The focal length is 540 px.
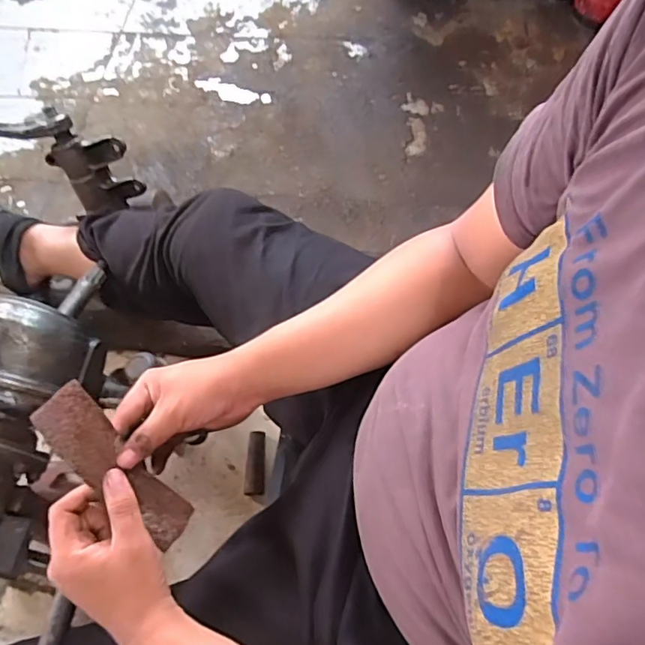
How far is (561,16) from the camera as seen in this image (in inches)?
46.67

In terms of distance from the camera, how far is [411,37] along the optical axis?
1.245 metres

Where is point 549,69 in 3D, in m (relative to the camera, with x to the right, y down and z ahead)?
(0.485, -0.541, 1.151)

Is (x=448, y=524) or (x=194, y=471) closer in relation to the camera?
(x=448, y=524)

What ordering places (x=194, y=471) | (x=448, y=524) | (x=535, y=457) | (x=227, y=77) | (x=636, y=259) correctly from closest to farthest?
(x=636, y=259), (x=535, y=457), (x=448, y=524), (x=194, y=471), (x=227, y=77)

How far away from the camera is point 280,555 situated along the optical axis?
0.490 m

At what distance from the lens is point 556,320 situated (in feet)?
0.968

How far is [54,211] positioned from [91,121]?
9.79 inches

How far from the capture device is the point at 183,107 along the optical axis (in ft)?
4.054

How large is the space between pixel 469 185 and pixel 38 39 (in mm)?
1121

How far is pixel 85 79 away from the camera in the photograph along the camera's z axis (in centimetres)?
128.5

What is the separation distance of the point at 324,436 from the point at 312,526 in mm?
84

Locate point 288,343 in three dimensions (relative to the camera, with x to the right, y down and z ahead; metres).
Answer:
(-0.031, 0.020, 0.494)

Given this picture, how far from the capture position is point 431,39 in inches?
48.84

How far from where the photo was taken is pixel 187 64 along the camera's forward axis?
1294 mm

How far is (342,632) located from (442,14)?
1.308 meters

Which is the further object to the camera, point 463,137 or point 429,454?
point 463,137

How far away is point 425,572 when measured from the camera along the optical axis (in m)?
0.364

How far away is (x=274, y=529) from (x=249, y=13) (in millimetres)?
1300

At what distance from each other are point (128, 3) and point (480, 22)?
897mm

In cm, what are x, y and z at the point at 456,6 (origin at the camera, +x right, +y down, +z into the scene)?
(31.6, -74.6, 127.0)

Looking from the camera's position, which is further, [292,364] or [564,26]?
[564,26]

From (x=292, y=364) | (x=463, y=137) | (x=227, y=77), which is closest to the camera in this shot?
(x=292, y=364)
